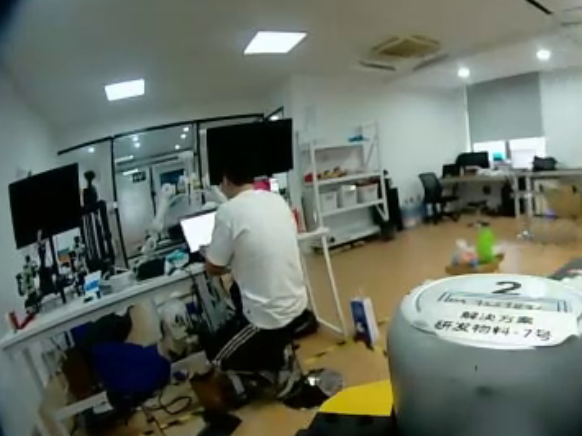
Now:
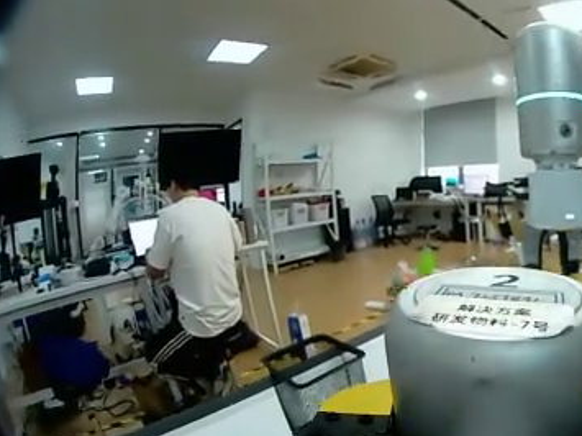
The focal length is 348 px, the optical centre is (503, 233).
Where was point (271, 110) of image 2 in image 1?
[312, 96]
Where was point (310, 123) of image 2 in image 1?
[353, 106]
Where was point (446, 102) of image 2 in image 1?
[490, 78]
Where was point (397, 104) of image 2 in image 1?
[440, 82]
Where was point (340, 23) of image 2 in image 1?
[380, 7]
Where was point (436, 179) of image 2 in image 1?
[483, 154]
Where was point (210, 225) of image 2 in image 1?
[273, 217]
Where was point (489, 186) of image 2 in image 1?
[537, 160]
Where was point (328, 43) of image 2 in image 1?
[369, 27]
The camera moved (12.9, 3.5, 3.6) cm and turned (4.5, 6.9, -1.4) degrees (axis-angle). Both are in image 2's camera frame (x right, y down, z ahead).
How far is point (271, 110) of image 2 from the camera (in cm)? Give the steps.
In image 1: (312, 96)
Lens distortion: too large to triangulate
Estimated depth ≈ 391.5 cm
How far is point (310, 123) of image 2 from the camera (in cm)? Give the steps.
In image 1: (353, 106)
Lens distortion: too large to triangulate
Estimated depth ≈ 444.9 cm
